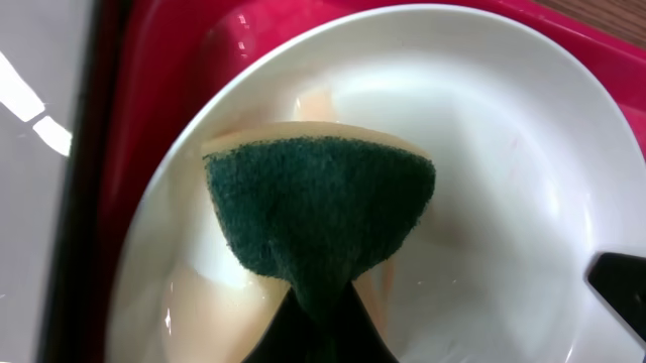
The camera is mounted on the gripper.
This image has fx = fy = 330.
Question: Compute the left/right, up/down and forward/back components of the move to the green sponge, in the hand frame. In m, please.
Answer: The displacement from the fingertips to the green sponge in the end-effector frame is 0.001 meters to the right, 0.039 meters up and 0.004 meters back.

Question: Compute the left/right, up/down and forward/back components of the move to the white plate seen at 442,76, in the hand frame. In m, please.
Answer: The displacement from the fingertips to the white plate in the end-effector frame is 0.040 meters to the right, 0.056 meters up and 0.042 meters forward.

Question: Compute the left/right, up/down and forward/back components of the move to the red tray seen at 196,39, in the hand frame. In m, please.
Answer: The displacement from the fingertips to the red tray seen at 196,39 in the end-effector frame is 0.036 meters to the left, 0.068 meters up and 0.032 meters forward.

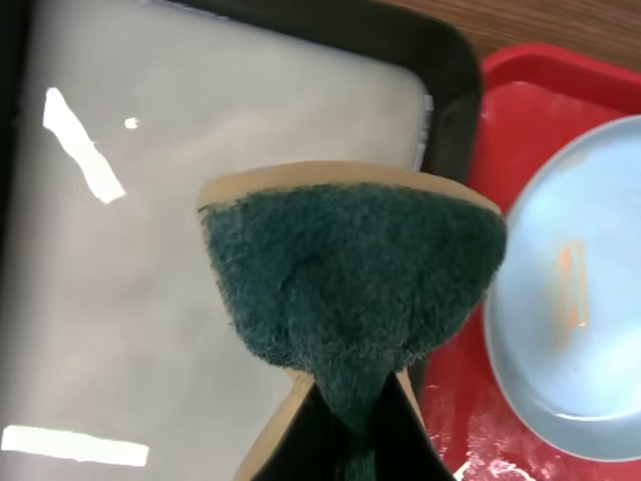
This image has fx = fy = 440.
Question: Compute the left/right, up/down and forward/back components of the move to the green scouring sponge, in the hand frame. In m, please.
Answer: The displacement from the fingertips to the green scouring sponge in the end-effector frame is 0.001 meters to the right, 0.040 meters up and 0.007 meters back.

Question: Compute the left/right, up/down and forward/back components of the move to the red tray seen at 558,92, in the hand frame. In m, please.
Answer: The displacement from the fingertips to the red tray in the end-effector frame is 0.104 meters to the right, 0.043 meters up and 0.163 meters forward.

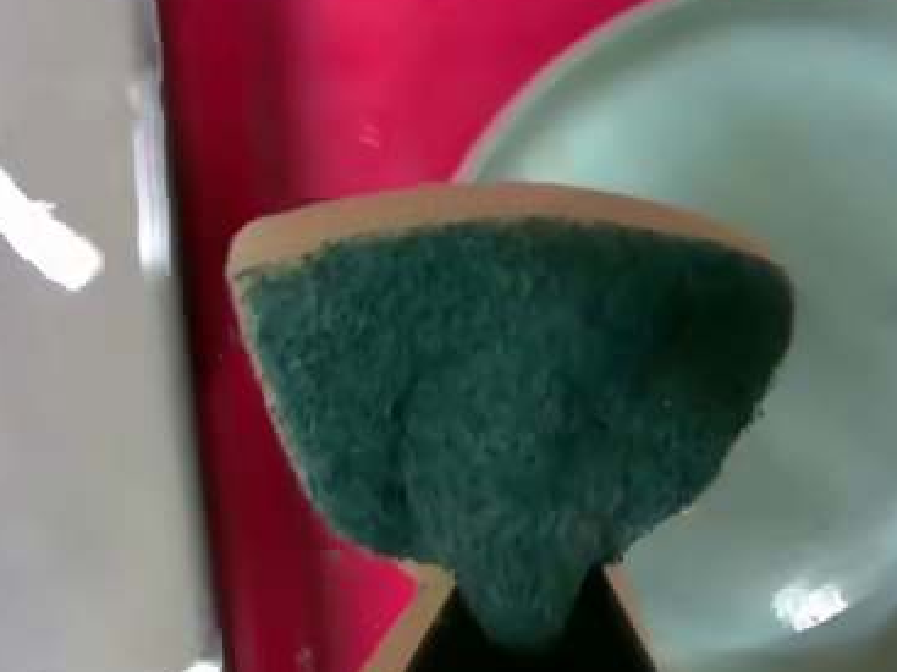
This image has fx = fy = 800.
Question: Compute the left/right, up/down and forward/back components of the move to the red tray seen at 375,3, in the hand frame. In m, please.
Answer: The displacement from the fingertips to the red tray in the end-effector frame is 0.036 meters to the left, 0.059 meters up and 0.120 meters forward.

Question: Compute the left/right, up/down and forward/back components of the move to the dark green sponge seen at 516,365, in the hand frame. In m, please.
Answer: The displacement from the fingertips to the dark green sponge in the end-effector frame is 0.001 meters to the left, 0.032 meters up and 0.002 meters forward.

